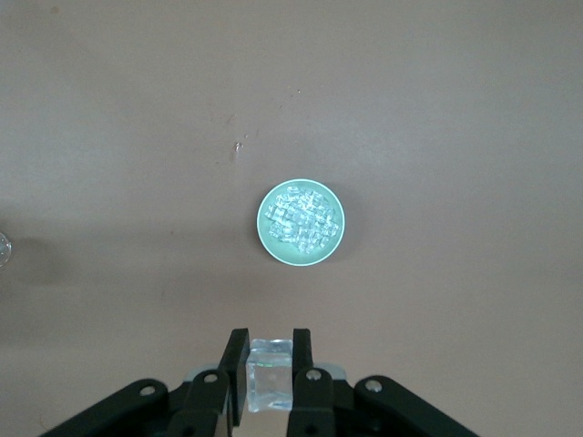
point <289, 310> camera depth = 0.611 metres
estimated depth of point <161, 288> = 0.610 metres
point <455, 113> depth estimate = 0.569 metres
depth of point <206, 76> = 0.569 metres
viewer distance to point <361, 161> = 0.581 metres
